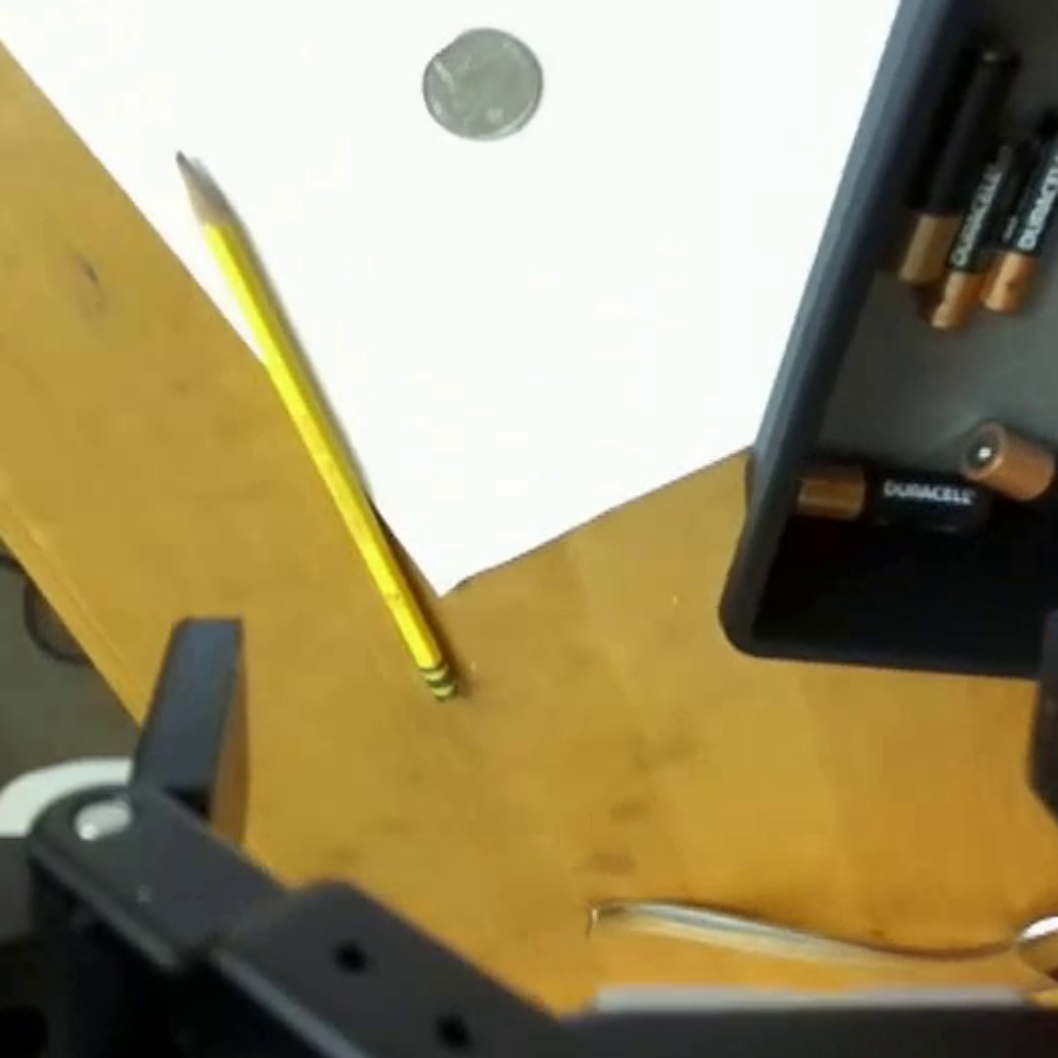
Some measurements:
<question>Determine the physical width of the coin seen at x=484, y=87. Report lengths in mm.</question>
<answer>Approximately 25 millimetres</answer>
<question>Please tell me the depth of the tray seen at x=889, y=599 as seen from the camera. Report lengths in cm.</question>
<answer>Approximately 34.8 centimetres</answer>
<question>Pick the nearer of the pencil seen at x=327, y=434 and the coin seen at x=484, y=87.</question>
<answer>The coin</answer>
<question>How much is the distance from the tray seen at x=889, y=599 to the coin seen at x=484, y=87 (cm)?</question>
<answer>Approximately 15.4 centimetres</answer>
